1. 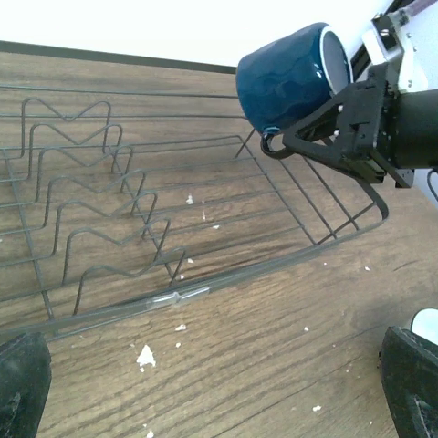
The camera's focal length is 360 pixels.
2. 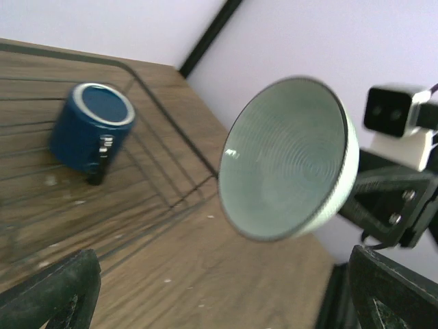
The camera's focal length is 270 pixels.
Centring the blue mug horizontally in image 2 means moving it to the right.
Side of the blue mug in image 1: right.
